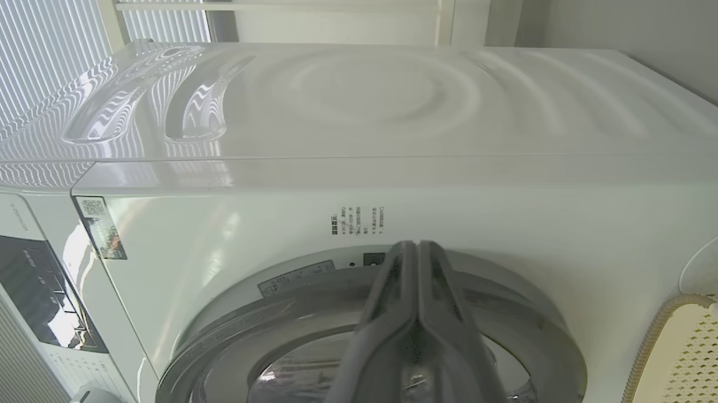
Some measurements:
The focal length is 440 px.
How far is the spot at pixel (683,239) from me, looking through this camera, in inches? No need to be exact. 16 in.
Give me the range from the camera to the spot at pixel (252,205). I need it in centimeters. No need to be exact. 39 cm.
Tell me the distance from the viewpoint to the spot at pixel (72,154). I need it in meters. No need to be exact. 0.45 m.
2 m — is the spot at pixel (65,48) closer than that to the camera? Yes.
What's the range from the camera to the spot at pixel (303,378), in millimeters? 512 mm.
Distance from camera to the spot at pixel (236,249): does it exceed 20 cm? Yes.
